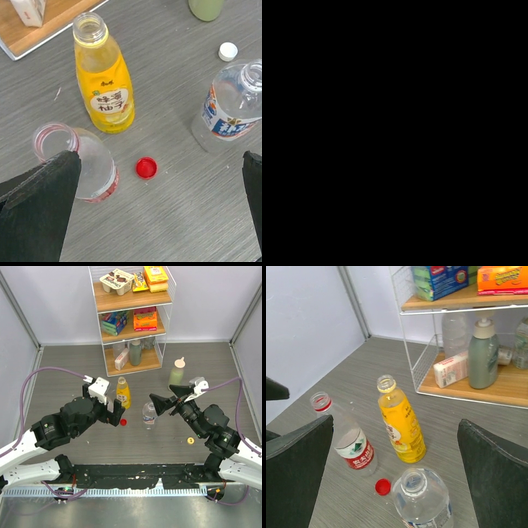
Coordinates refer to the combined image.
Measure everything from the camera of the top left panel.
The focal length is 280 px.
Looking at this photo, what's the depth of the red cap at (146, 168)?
16.4 in
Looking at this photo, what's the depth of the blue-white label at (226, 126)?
12.2 in
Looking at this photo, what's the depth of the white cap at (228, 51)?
18.2 in
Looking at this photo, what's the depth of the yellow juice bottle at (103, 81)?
11.6 in
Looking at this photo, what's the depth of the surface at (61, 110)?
17.9 in
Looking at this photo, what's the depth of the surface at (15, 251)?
3.6 in
